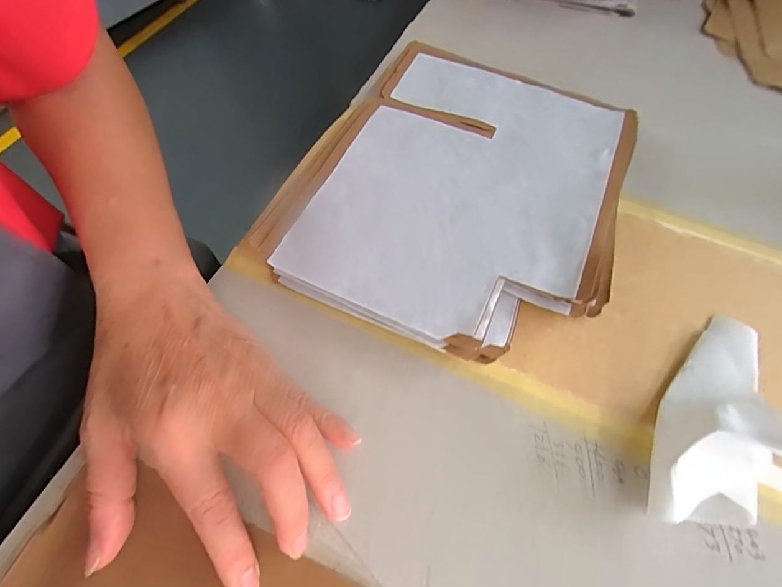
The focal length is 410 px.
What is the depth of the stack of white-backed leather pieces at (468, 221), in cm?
30.0
